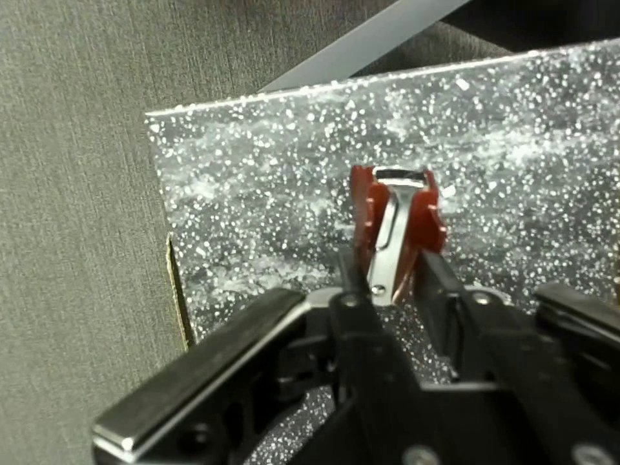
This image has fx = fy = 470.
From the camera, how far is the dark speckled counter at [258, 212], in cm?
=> 22.0
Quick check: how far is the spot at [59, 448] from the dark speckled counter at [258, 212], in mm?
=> 1300
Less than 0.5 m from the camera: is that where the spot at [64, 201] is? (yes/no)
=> no
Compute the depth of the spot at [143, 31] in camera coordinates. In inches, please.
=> 38.1
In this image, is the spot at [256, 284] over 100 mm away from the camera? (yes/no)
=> yes
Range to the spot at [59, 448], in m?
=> 1.215
